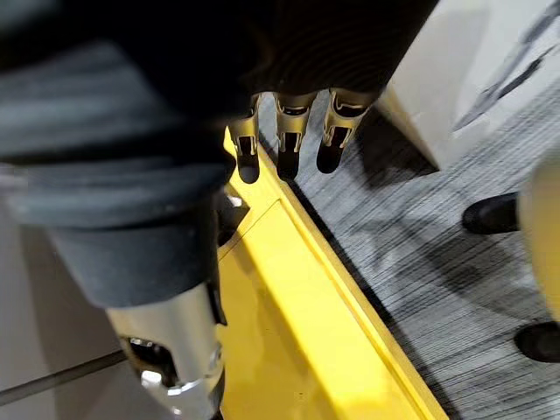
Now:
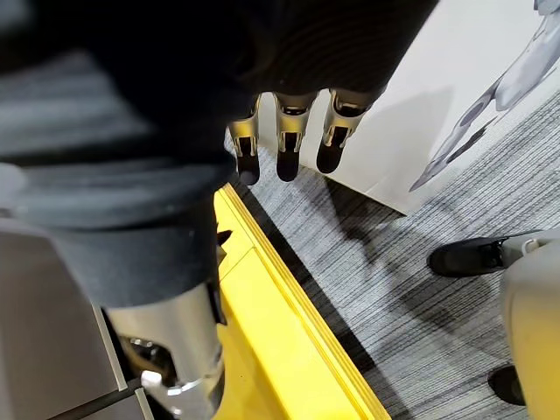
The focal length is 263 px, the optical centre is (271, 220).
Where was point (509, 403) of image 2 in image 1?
[534, 360]
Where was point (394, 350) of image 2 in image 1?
[416, 308]
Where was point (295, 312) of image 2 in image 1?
[321, 263]
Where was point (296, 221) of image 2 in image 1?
[320, 180]
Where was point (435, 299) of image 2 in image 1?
[464, 257]
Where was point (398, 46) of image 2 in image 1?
on the gripper
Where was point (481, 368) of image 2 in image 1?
[507, 326]
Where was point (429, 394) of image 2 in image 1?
[449, 351]
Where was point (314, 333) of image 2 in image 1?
[340, 283]
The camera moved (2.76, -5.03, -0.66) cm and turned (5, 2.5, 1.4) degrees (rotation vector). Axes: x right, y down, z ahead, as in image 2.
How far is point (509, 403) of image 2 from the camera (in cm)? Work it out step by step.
In image 1: (534, 360)
Lens distortion: too large to triangulate
Depth by eye ≈ 46.2 cm
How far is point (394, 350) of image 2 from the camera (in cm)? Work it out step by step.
In image 1: (416, 308)
Lens distortion: small
With the camera's turn undone = (416, 308) rotated by (-5, -2.5, -1.4) degrees = (408, 328)
Shift in y = 328 - 350 = -22 px
Pixels from centre = 328 - 220 = 108 px
Depth = (focal length · move down - pixels from centre · move ahead) / shift = (263 · (-5.03) - 108 · (-0.66)) / (-22) = (-1322.89 - (-71.28)) / (-22) = -1251.61 / (-22) = 56.9 cm
